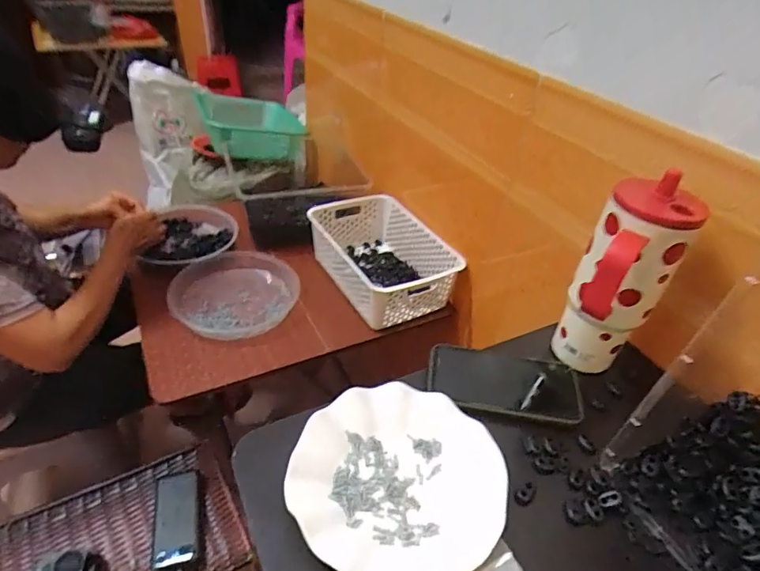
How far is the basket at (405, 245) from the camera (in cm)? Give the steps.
Endpoints: (340, 200), (430, 313)
Physical span ≈ 30.0 cm
Span in pixels = √((430 - 340)² + (313 - 200)²) = 144 px
Focal length ≈ 460 px
Depth = focal length · physical span / span in pixels = 460 · 30.0 / 144 = 95.8 cm
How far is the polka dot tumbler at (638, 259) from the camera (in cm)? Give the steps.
Endpoints: (679, 170), (565, 365)
Physical span ≈ 23.9 cm
Span in pixels = √((679 - 565)² + (365 - 170)²) = 226 px
Depth = focal length · physical span / span in pixels = 460 · 23.9 / 226 = 48.6 cm
